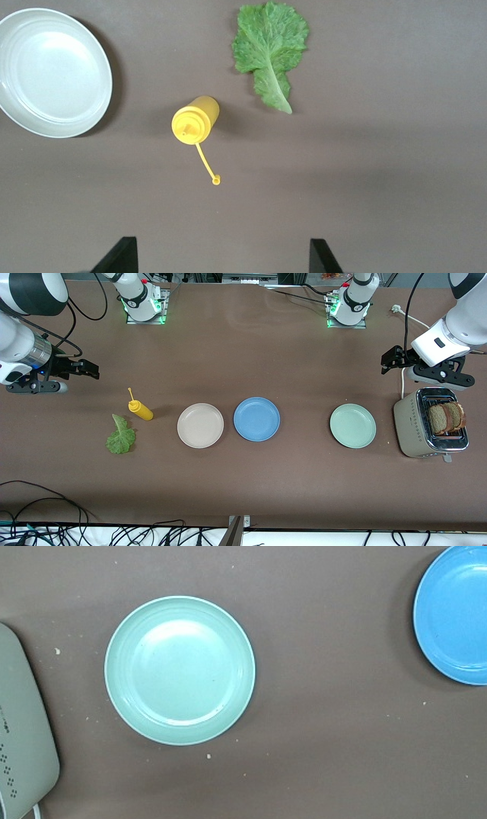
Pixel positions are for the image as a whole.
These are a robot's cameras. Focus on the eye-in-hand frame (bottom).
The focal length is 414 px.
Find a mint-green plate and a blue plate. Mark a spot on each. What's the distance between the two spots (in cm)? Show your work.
Mint-green plate: at (180, 669), depth ≈ 56.3 cm
Blue plate: at (486, 609), depth ≈ 55.0 cm
Gap across the image ≈ 42.1 cm
Depth gap = 56.3 - 55.0 = 1.3 cm
Total distance = √(gap across the image² + depth gap²) = √(42.1² + 1.3²) = 42.1 cm
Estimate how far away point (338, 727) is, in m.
0.582
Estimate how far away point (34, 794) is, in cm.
49.0
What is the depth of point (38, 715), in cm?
54.0
